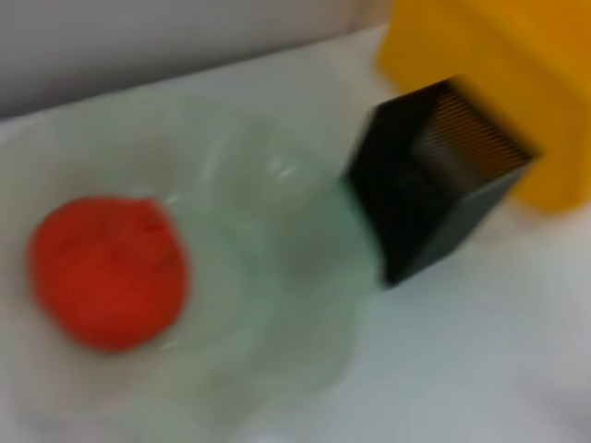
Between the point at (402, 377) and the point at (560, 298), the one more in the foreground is the point at (402, 377).
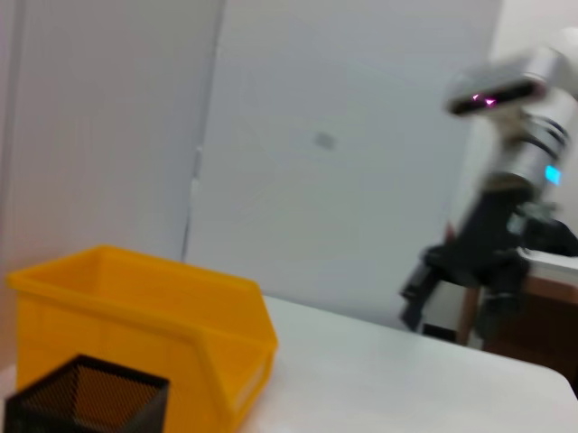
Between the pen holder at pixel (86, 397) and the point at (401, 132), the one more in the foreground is the pen holder at pixel (86, 397).
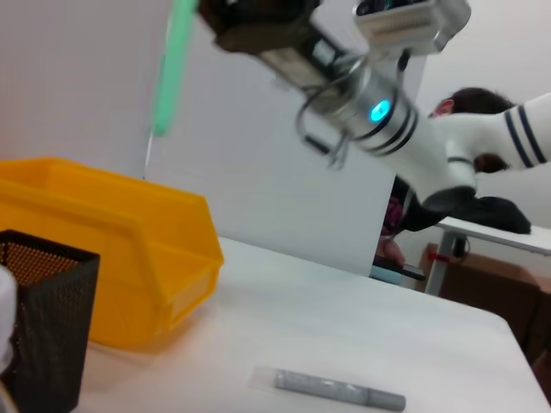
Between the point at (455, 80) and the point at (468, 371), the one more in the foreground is the point at (468, 371).
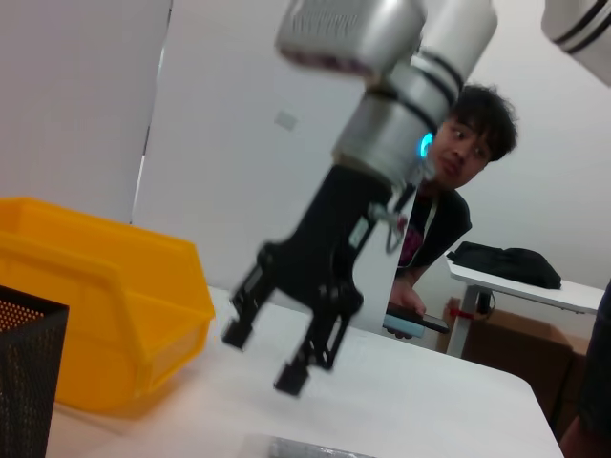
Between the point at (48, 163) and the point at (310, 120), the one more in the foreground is the point at (48, 163).
